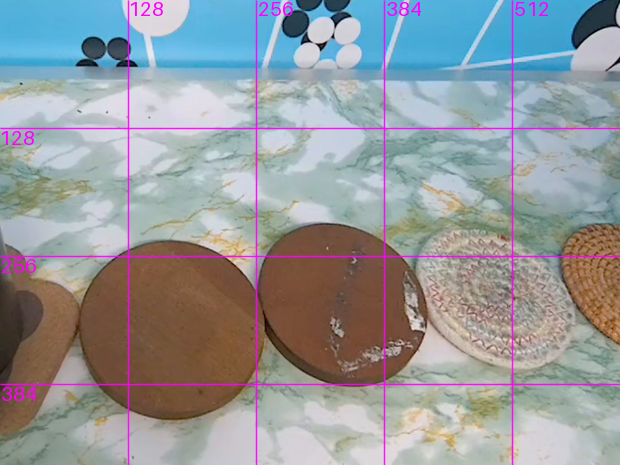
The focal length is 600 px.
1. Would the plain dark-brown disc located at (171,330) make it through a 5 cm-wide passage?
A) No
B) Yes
A
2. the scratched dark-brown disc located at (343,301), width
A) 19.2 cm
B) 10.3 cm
B
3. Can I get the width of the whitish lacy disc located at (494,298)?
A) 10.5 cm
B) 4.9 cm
A
